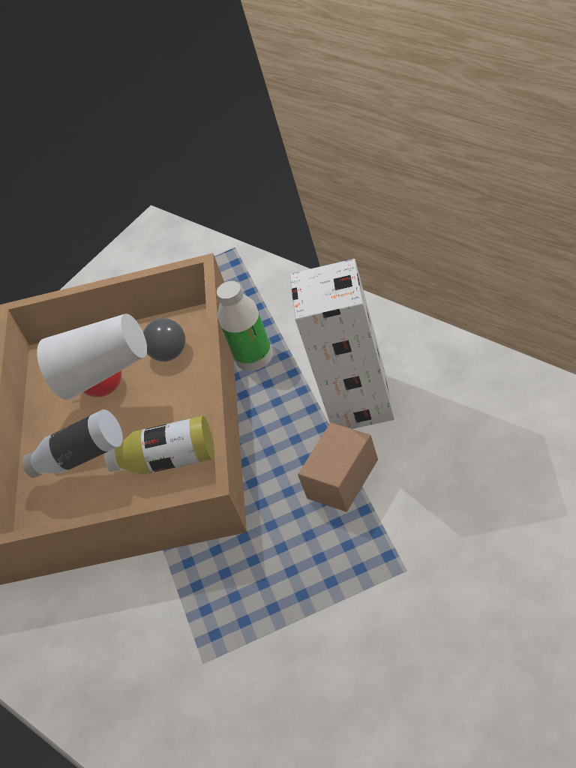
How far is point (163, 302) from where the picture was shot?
63.06 inches

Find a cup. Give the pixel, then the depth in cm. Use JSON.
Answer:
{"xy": [90, 354], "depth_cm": 141.2}

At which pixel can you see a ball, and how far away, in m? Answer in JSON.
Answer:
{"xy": [164, 339], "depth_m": 1.513}

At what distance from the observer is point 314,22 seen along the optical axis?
1.72 meters

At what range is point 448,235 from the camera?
73.73 inches

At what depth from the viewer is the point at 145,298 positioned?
1.59 meters

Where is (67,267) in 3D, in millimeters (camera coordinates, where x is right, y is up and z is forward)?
(-573, 303, 3081)

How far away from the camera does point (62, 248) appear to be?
10.295 feet

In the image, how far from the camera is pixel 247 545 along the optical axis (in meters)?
1.33

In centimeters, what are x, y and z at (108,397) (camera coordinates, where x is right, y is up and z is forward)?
(-23.3, -1.7, 153.7)

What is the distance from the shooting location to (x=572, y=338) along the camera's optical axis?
6.082 feet

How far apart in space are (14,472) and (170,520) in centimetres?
26.5

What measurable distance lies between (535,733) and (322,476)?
35.7 centimetres

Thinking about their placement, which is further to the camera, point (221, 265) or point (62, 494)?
point (221, 265)

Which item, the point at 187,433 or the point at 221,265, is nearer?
the point at 187,433

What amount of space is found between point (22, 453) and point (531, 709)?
719 millimetres

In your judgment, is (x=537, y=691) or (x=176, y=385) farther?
(x=176, y=385)

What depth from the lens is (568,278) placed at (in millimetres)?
1755

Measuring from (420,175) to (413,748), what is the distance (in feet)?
3.13
